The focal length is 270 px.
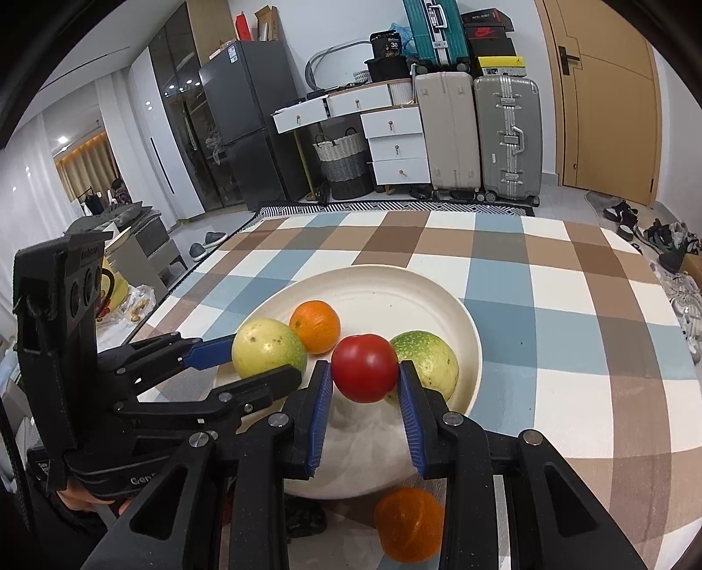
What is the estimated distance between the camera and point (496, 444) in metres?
0.07

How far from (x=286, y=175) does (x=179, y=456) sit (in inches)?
108.26

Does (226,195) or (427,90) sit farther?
(226,195)

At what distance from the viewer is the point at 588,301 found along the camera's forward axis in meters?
0.20

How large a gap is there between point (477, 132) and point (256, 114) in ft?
6.09

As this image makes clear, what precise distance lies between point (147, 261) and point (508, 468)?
1657 millimetres

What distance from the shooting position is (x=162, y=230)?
5.079 ft

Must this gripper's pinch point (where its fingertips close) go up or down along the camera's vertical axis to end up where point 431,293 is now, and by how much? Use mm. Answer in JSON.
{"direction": "up", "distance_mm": 45}

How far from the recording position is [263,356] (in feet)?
0.54

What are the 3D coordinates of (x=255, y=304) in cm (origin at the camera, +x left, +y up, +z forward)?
(13.6, -0.2, 31.8)

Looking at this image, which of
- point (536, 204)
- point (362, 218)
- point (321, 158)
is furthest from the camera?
point (321, 158)

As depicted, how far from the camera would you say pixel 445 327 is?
0.21m

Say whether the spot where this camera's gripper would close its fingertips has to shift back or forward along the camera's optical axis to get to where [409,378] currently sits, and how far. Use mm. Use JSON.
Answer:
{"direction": "back", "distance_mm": 23}

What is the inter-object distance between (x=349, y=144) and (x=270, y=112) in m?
0.87

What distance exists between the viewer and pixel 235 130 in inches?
80.59

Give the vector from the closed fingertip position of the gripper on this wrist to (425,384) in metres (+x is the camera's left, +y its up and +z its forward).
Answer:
(-0.033, -0.008, 0.011)

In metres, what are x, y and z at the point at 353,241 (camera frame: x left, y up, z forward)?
(0.014, 0.087, 0.376)

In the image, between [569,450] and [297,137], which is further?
[297,137]

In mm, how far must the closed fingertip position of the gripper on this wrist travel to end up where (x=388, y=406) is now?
65

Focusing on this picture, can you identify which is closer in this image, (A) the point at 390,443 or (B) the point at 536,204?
(A) the point at 390,443

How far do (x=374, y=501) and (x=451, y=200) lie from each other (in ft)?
6.62

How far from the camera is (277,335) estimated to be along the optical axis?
17.4cm

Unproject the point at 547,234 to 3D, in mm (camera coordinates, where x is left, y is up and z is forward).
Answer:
(-251, 93, 297)

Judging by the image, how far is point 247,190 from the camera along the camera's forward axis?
103.91 inches

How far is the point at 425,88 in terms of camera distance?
4.174ft

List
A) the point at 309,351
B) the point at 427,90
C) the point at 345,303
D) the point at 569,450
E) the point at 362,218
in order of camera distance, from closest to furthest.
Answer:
the point at 569,450, the point at 309,351, the point at 345,303, the point at 362,218, the point at 427,90

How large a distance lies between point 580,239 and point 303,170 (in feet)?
9.02
